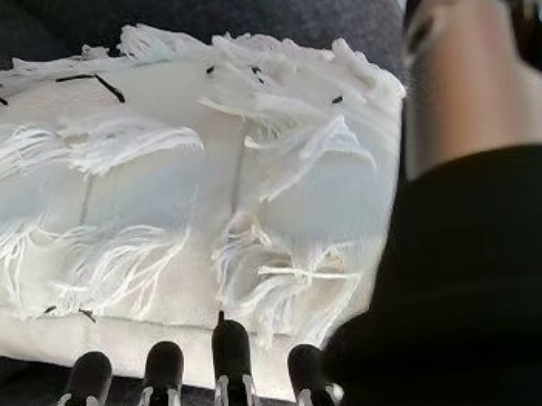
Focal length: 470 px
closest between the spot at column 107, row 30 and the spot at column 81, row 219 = The spot at column 81, row 219
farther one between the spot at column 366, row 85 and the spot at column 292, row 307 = The spot at column 366, row 85
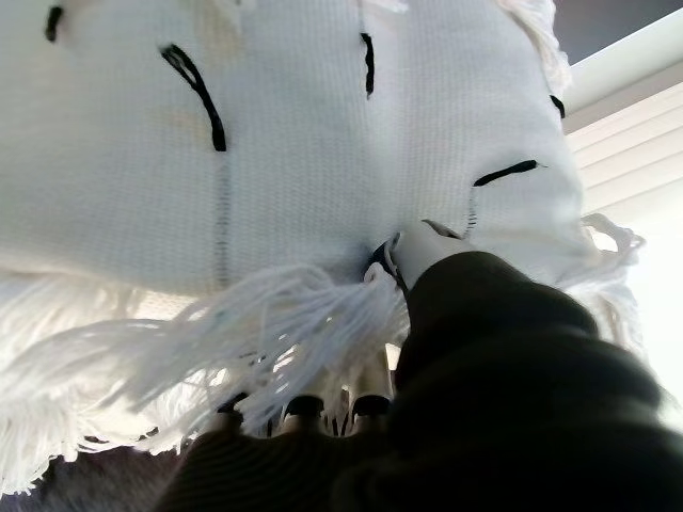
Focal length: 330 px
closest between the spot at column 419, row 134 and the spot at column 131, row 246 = The spot at column 131, row 246
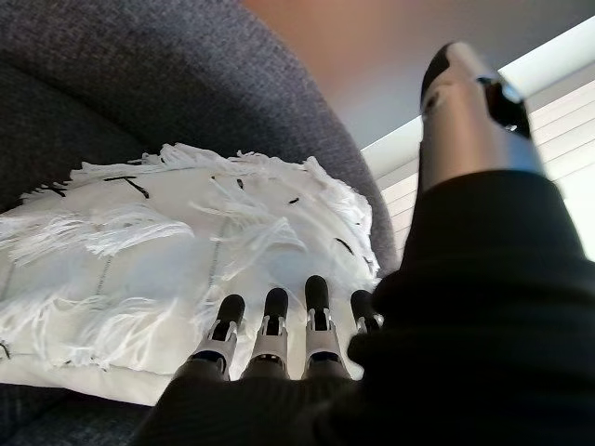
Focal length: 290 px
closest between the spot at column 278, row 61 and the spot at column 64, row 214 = The spot at column 64, row 214
